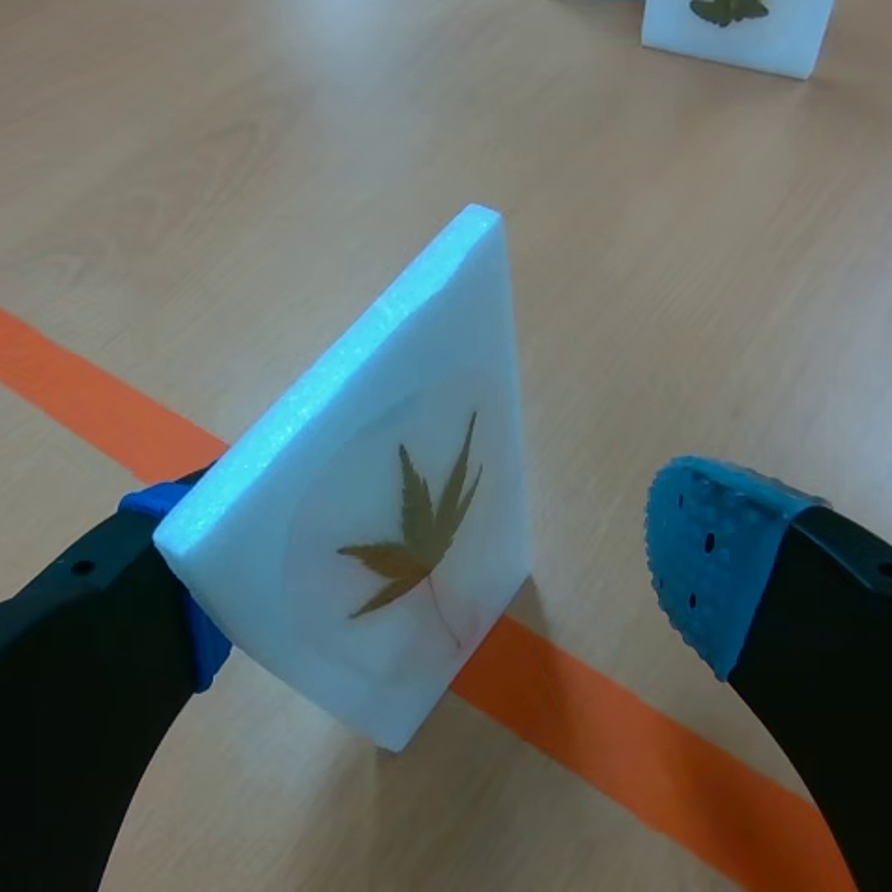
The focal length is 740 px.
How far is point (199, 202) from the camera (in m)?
0.25
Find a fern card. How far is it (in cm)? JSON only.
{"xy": [771, 32], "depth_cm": 25.4}
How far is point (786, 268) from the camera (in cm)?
20.1
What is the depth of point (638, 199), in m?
0.22
